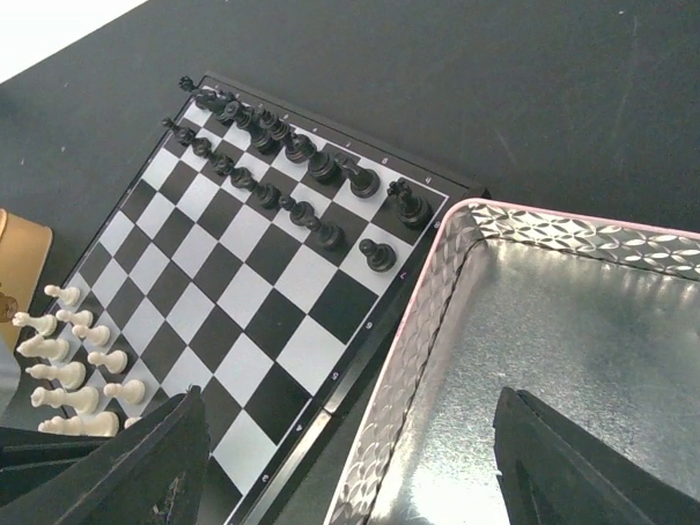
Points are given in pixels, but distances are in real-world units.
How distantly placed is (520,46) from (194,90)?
0.771 ft

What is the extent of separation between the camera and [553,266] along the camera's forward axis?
216 mm

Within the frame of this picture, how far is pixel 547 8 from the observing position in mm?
268

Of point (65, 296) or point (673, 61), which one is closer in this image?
point (673, 61)

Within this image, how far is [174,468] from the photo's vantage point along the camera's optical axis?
78 millimetres

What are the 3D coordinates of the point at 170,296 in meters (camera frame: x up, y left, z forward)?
(-0.024, 0.124, 0.310)

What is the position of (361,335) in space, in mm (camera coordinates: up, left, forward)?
(-38, -6, 236)

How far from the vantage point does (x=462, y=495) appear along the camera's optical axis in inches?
7.93

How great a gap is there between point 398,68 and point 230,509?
0.941 feet

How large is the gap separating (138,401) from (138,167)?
227 millimetres

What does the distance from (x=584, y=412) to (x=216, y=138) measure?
0.300m

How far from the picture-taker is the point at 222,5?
1.449 feet

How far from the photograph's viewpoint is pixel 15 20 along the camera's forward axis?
59.9 centimetres

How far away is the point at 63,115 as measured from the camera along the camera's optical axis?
53.0cm

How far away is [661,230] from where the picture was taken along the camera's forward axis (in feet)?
0.527

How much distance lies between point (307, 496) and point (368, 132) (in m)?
0.220

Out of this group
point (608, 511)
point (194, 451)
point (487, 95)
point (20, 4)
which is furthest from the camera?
point (20, 4)

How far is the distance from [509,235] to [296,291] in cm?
12.0

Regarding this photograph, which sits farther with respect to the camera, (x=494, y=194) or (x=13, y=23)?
(x=13, y=23)

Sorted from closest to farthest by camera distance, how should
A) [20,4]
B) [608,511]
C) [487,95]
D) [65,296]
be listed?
[608,511]
[487,95]
[65,296]
[20,4]

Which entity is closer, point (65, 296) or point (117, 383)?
point (117, 383)

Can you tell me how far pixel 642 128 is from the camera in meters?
0.221

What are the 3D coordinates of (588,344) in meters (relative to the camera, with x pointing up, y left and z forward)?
(-0.036, -0.104, 0.199)
